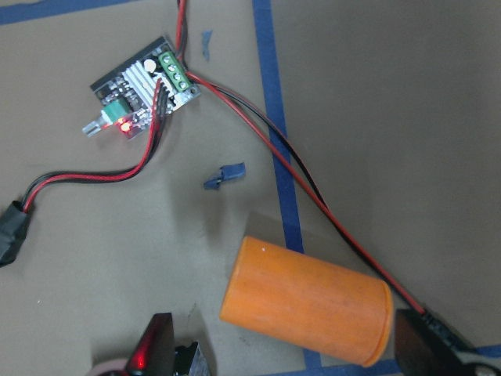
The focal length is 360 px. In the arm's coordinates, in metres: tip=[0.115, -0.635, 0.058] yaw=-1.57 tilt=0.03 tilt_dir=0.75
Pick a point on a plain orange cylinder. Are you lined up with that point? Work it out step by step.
Plain orange cylinder: pixel (305, 301)
Where the gripper would land: (279, 302)
Error right in the picture ≈ 0.013 m
Error up in the picture ≈ 0.000 m
Picture right, in the arm's axes = (cos(yaw), sin(yaw)) = (cos(-1.57), sin(-1.57)) = (0.001, -1.000)
Picture up, in the arm's axes = (-sin(yaw), cos(yaw)) = (1.000, 0.001)
Move = error right × picture right + error up × picture up = 0.013 × (0.001, -1.000) + 0.000 × (1.000, 0.001) = (0.000, -0.013) m
New position = tip + move = (0.115, -0.635) + (0.000, -0.013) = (0.115, -0.648) m
Distance to move = √(0.000² + (-0.013)²) = 0.013 m
Lined up (within 0.02 m)? 0.013 < 0.02, so yes
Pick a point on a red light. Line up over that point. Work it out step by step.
Red light: pixel (126, 125)
Where the gripper would land: (279, 302)
Error right in the picture ≈ -0.083 m
Error up in the picture ≈ 0.091 m
Picture right, in the arm's axes = (cos(yaw), sin(yaw)) = (cos(-1.57), sin(-1.57)) = (0.001, -1.000)
Picture up, in the arm's axes = (-sin(yaw), cos(yaw)) = (1.000, 0.001)
Move = error right × picture right + error up × picture up = -0.083 × (0.001, -1.000) + 0.091 × (1.000, 0.001) = (0.091, 0.083) m
New position = tip + move = (0.115, -0.635) + (0.091, 0.083) = (0.206, -0.552) m
Distance to move = √(0.091² + 0.083²) = 0.123 m
Lined up before moving (within 0.02 m)? 0.123 ≥ 0.02, so no
